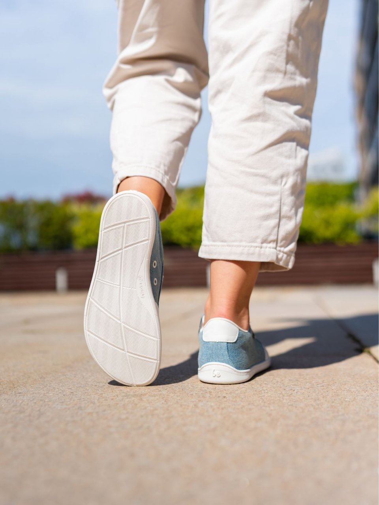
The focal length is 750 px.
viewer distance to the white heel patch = 45.6 inches
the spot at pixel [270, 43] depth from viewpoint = 46.0 inches
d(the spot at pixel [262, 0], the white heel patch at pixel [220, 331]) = 20.5 inches
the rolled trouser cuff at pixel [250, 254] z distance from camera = 45.2 inches
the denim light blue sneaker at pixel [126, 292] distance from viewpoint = 44.0 inches
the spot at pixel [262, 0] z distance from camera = 46.1 inches
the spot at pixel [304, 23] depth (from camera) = 46.9 inches
